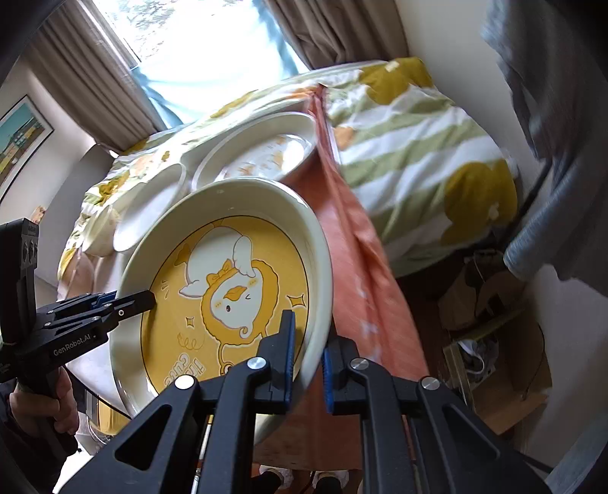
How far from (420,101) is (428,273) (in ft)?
1.717

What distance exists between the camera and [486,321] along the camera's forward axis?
0.561 metres

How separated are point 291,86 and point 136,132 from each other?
47.35 inches

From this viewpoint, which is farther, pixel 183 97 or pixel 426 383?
pixel 183 97

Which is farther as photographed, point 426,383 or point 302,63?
point 302,63

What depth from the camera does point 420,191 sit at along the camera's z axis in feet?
1.326

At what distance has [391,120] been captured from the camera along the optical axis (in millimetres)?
500

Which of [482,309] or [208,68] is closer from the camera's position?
[482,309]

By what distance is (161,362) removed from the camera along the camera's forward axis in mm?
143

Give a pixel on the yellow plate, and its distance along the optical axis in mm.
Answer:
[228,285], 157 mm

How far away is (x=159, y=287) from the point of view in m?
0.179

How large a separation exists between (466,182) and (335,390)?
1.552 ft

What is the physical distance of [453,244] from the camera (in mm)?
469

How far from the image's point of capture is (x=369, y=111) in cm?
54.3

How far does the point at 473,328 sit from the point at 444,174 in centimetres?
51.9

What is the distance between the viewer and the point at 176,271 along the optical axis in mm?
179

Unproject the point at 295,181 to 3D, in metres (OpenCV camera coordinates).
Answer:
(-0.009, -0.072, 0.208)

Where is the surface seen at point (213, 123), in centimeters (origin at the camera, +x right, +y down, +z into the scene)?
(-43.7, -65.0, 92.4)
